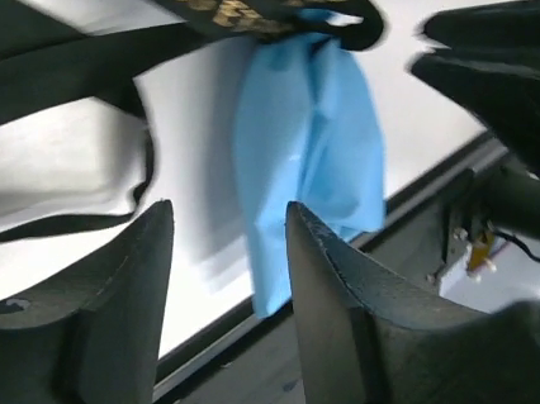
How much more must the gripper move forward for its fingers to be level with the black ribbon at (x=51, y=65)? roughly 6.9 cm
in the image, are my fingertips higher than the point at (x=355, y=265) yes
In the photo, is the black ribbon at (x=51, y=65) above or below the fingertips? above
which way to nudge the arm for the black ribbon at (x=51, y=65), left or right left
